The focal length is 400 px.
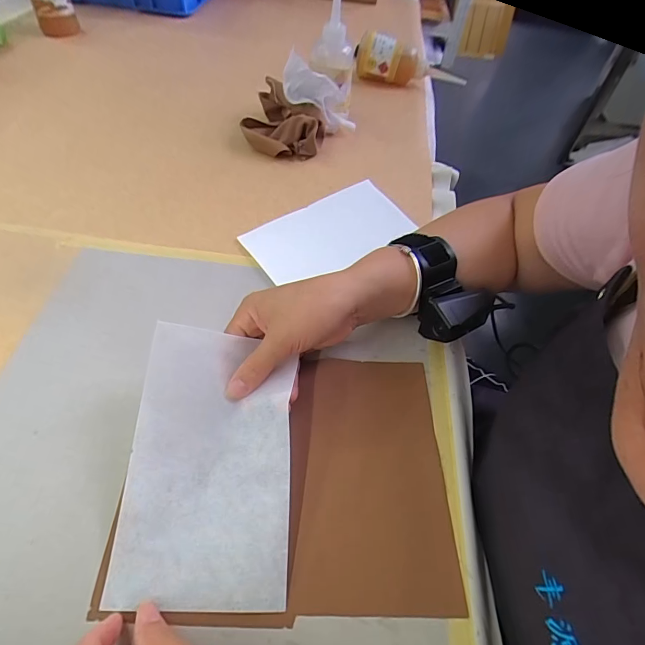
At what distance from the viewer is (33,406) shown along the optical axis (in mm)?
307

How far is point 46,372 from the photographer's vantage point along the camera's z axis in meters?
0.326

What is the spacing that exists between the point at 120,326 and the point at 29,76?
0.536 metres

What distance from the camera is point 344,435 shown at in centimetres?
30.5

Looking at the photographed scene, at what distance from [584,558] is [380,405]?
0.157 metres

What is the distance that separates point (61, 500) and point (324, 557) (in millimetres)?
183

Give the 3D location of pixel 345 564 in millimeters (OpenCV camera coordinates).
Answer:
(15, 156, 259)

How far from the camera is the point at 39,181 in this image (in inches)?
18.11

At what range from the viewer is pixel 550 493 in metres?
0.236

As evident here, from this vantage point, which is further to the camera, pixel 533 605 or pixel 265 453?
pixel 265 453

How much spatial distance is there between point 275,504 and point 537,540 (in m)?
0.158

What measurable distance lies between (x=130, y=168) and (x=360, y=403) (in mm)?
409

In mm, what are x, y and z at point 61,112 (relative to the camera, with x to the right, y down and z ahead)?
(-358, -288, 550)

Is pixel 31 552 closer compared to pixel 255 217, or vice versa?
pixel 31 552

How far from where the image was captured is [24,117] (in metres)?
0.545

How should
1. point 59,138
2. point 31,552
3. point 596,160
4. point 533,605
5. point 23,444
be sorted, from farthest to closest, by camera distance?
point 59,138 > point 596,160 > point 23,444 > point 31,552 > point 533,605

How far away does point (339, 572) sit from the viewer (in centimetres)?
25.6

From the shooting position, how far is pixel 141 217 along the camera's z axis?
44.4 cm

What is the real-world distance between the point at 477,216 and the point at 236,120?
37.5 centimetres

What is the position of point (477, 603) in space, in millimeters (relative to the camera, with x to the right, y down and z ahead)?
(96, 173, 247)

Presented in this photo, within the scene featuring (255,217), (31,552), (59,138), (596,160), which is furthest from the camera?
(59,138)

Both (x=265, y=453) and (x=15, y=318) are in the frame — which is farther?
(x=15, y=318)

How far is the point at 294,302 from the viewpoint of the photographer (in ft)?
0.958
